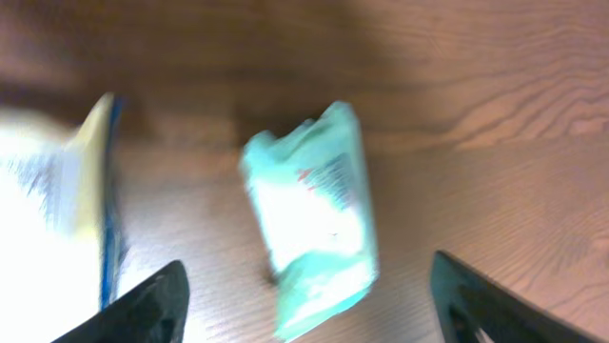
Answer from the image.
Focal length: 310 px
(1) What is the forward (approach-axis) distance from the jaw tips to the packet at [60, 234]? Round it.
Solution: 1 centimetre
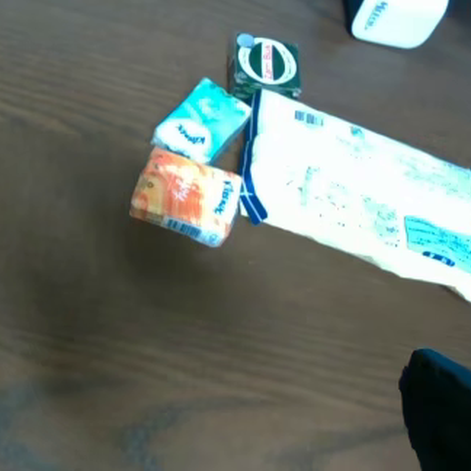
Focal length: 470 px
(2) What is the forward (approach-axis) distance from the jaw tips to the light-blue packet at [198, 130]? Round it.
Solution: 29 centimetres
